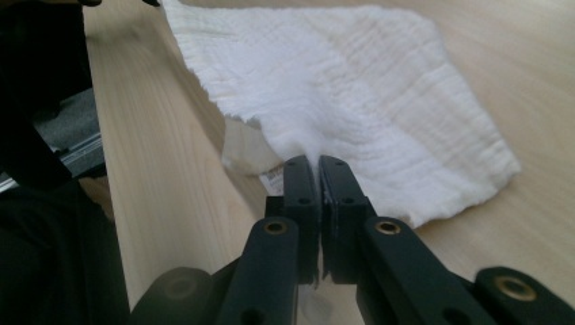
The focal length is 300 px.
Q: Camera distance of the cloth at 366,88 in centimeters?
A: Roughly 19.3 centimetres
Q: Given 9.4 centimetres, is the point at 247,80 nearer the camera than that?
A: No
Q: what's the real distance the cloth at 366,88 to the point at 247,80
Report lengths in centimeters.
A: Roughly 8.1 centimetres
Q: How much extra distance from the camera does the point at 187,159 have compared with the point at 336,148 in centimeters?
A: Roughly 4.5 centimetres
Q: How far away from the viewer does the point at 86,309 sit in centimeters?
A: Roughly 20.8 centimetres
Q: Q: distance between the point at 187,159 and the point at 336,148 in centimeters?
A: Roughly 10.9 centimetres
Q: Depth ordering question: the point at 148,221 in front of the point at 475,57 relative to the camera?
A: Yes
